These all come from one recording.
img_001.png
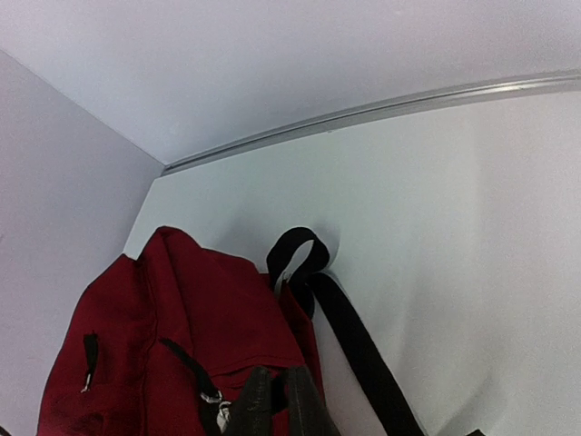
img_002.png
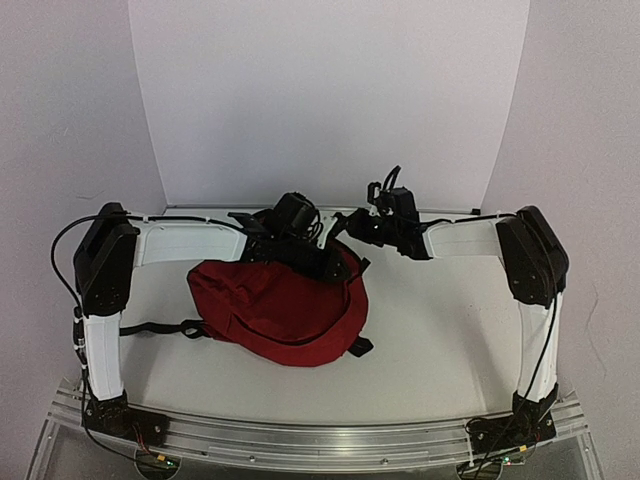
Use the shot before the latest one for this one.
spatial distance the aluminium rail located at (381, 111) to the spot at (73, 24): 47cm
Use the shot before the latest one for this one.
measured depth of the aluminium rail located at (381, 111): 33cm
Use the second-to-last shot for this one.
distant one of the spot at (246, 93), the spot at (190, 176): the spot at (190, 176)
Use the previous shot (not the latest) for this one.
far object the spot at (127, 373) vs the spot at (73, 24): the spot at (73, 24)
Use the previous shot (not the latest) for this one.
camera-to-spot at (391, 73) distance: 31cm
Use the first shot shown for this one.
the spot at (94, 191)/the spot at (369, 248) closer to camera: the spot at (369, 248)
